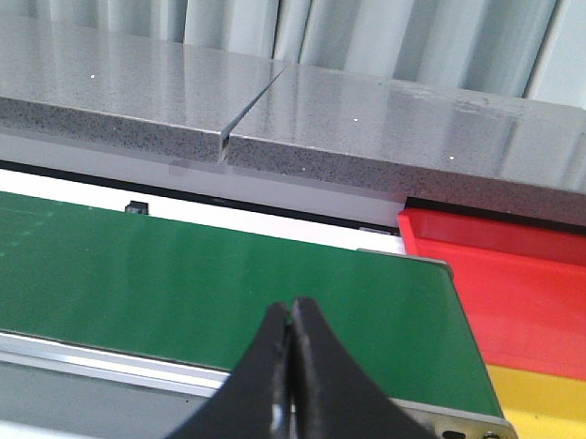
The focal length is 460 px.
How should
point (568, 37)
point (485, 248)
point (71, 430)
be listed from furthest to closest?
point (568, 37), point (485, 248), point (71, 430)

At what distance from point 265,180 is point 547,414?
35.5 centimetres

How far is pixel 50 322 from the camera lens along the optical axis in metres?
0.26

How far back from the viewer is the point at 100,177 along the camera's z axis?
579 mm

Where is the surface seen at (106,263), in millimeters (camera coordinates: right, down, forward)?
(-126, 29, 313)

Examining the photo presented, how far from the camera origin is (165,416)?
26.0 centimetres

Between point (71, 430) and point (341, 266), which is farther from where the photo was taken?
point (341, 266)

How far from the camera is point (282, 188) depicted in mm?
548

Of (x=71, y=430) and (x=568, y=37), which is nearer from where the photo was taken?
(x=71, y=430)

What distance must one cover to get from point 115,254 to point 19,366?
0.301 ft

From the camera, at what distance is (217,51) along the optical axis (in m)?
1.02

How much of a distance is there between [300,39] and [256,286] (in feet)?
2.78

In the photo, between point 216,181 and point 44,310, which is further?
point 216,181

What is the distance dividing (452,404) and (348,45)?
3.028 feet

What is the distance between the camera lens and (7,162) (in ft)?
1.92

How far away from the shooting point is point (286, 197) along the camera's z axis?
0.55 metres

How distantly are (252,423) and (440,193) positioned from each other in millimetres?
475

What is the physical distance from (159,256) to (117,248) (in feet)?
0.10

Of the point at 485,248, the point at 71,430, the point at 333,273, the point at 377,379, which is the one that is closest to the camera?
the point at 377,379

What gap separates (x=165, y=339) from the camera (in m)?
0.26

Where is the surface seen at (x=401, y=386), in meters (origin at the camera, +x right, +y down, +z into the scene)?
(0.058, 0.089, 0.249)

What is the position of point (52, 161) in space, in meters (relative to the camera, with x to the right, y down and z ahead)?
(-0.300, -0.072, 0.578)

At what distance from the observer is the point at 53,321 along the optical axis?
25.9cm
